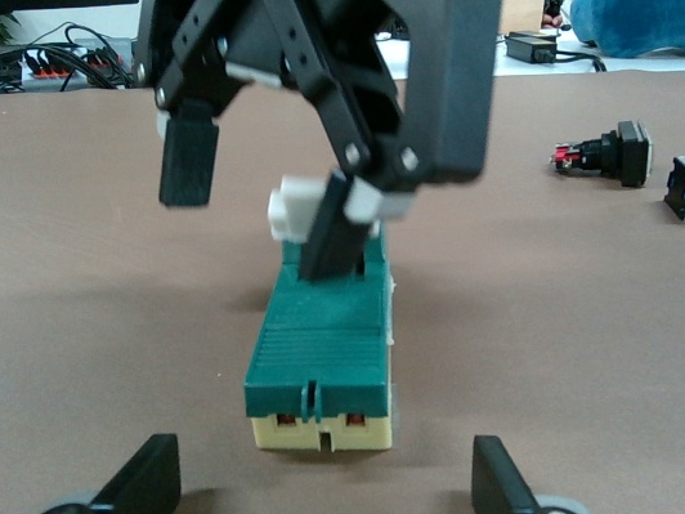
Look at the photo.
<question>If you measured straight from the white handle at [295, 210] to the surface at [0, 133] with a ruler, what would you get? Roughly is fine. Say it as you would aloud.</question>
<answer>fifty-one centimetres</answer>
<question>If you measured straight from the surface at [531, 485] to the surface at [95, 168] with a ruler, what would you get? Roughly is fine. Say it as you would aloud.</question>
<answer>forty-one centimetres</answer>
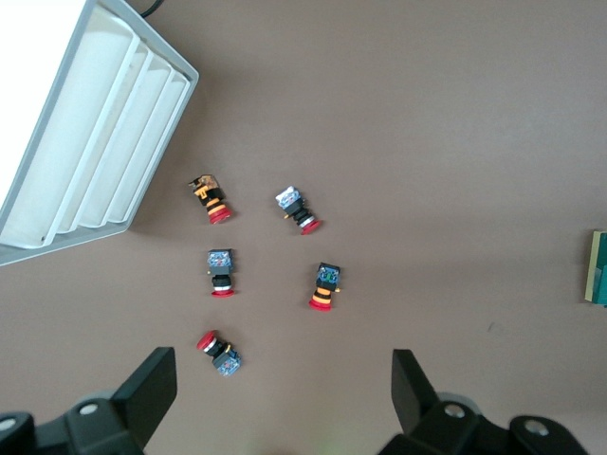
<question>If you measured straight from the red buttons at [207, 339] to the surface at [265, 85] with a ruler, what would you get? Roughly is fine. Say it as you would aloud.</question>
<answer>forty-three centimetres</answer>
<question>If you measured straight from the surface at [463, 114] to the surface at [265, 100] with a ruler, what would you get? Roughly is fine. Say it as you would aloud.</question>
<answer>thirty-two centimetres</answer>
